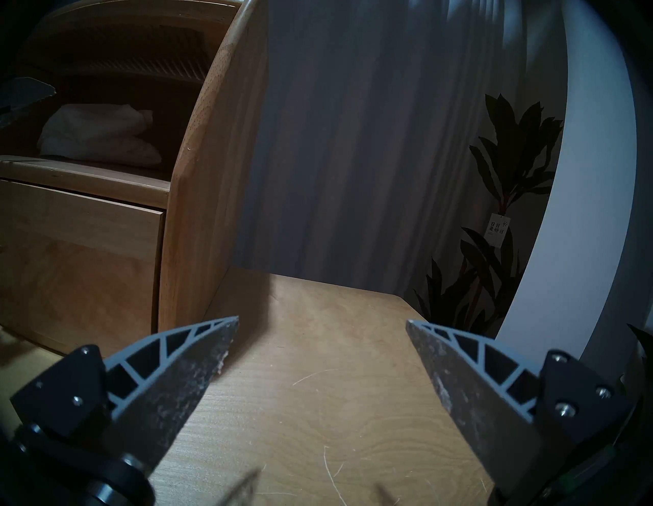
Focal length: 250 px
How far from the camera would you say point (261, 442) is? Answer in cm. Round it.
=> 18cm.
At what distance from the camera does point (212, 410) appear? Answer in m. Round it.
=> 0.20m.
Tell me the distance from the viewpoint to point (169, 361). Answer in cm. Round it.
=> 7cm.
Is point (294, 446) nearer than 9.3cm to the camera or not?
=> No.
